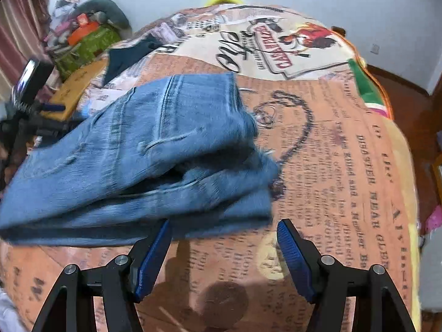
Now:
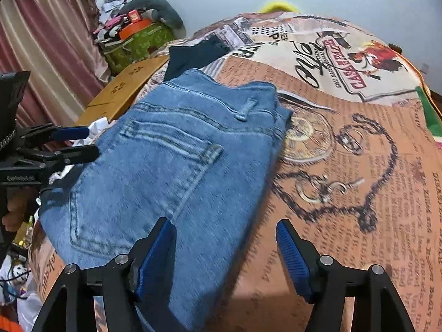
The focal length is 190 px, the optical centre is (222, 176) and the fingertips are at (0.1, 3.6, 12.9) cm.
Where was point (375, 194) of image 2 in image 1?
[285, 163]
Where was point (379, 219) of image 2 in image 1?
[288, 187]
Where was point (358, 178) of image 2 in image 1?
[267, 150]
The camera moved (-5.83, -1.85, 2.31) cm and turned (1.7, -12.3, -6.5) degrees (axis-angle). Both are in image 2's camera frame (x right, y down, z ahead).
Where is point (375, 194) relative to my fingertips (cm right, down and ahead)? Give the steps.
Same point in image 1: (285, 163)
Lens distortion: too large to triangulate
Depth ≈ 15.8 cm
Right of the camera ≈ 16.9 cm
Down from the camera ≈ 2.0 cm
Offset = (right, down, depth) - fingertips = (16.9, 2.0, 15.8) - (0.1, 3.6, 12.9) = (16.8, -1.6, 2.9) cm
Would the fingertips close on that exact spot? no
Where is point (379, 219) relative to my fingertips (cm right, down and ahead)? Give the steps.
Same point in image 1: (288, 187)
Lens distortion: too large to triangulate
Depth ≈ 13.9 cm
Right of the camera ≈ 15.9 cm
Down from the camera ≈ 4.4 cm
Offset = (right, down, depth) - fingertips = (15.9, 4.4, 13.9) - (0.1, 3.6, 12.9) = (15.8, 0.8, 1.0) cm
Would the fingertips close on that exact spot? no
